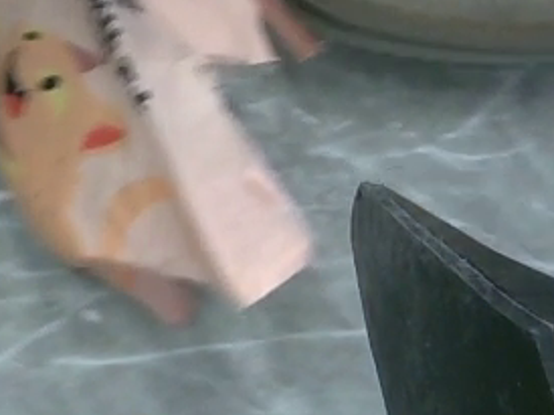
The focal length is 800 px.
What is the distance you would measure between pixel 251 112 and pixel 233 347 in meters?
0.144

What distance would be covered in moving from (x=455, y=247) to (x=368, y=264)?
0.105ft

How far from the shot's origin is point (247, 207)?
32.4 centimetres

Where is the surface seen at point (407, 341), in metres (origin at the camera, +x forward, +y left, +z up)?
(0.125, -0.019, -0.019)

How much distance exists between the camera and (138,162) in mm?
339

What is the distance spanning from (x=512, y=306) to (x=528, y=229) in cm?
45.9

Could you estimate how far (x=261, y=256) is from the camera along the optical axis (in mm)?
324

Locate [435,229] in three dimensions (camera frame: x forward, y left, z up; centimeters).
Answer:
(12.2, -2.3, -0.3)

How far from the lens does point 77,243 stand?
0.365 metres

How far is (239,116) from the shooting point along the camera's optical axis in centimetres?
50.3

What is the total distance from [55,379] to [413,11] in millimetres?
291

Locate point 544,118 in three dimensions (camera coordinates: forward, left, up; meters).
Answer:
(0.557, -0.176, 0.061)

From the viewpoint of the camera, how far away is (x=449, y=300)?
107mm

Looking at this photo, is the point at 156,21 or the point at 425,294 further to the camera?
the point at 156,21

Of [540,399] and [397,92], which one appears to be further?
[397,92]

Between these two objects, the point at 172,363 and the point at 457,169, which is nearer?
the point at 172,363

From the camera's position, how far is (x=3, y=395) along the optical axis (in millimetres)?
432

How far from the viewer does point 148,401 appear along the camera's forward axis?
0.451 m

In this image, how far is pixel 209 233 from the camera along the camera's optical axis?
1.037ft

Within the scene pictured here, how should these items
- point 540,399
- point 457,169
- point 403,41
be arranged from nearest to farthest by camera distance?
point 540,399, point 403,41, point 457,169

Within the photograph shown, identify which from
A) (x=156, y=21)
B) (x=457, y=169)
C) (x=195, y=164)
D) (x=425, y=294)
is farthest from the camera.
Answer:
(x=457, y=169)

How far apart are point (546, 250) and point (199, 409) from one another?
0.240 meters

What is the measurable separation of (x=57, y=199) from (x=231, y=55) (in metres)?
0.107
